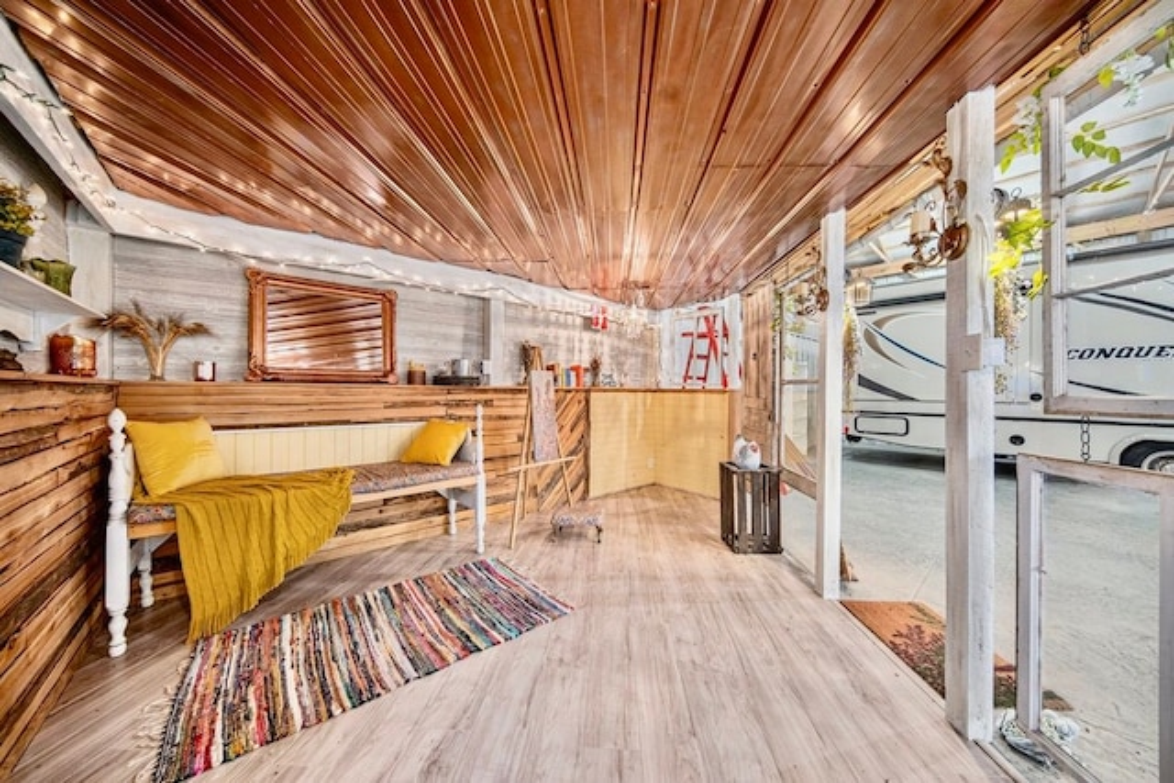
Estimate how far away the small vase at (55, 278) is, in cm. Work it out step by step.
Edge pixels: (29, 262), (76, 271)
Physical size ≈ 21.7 cm
Size in the image = √((76 - 29)² + (271 - 262)²) = 48 px
Focal length ≈ 440 px
Depth = focal length · physical size / size in the image = 440 · 21.7 / 48 = 198.9 cm
